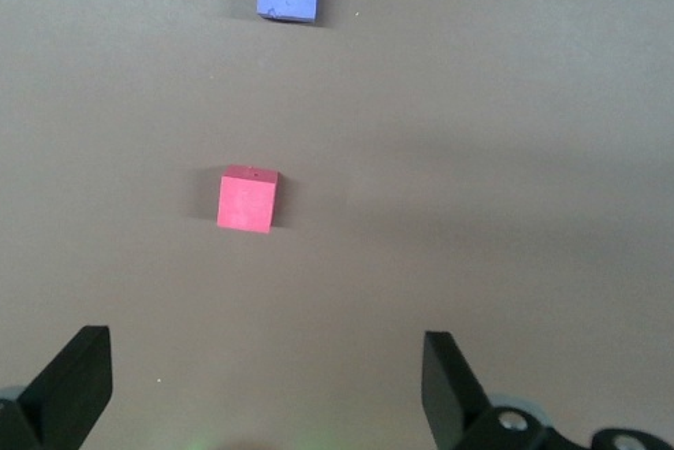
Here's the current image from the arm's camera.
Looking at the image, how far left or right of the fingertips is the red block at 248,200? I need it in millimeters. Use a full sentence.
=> The lateral shift required before the jaws line up with the red block at 248,200 is 49mm to the left.
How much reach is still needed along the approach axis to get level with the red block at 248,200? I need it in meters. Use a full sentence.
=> For the fingertips to be even with the red block at 248,200, the arm must advance 0.43m.
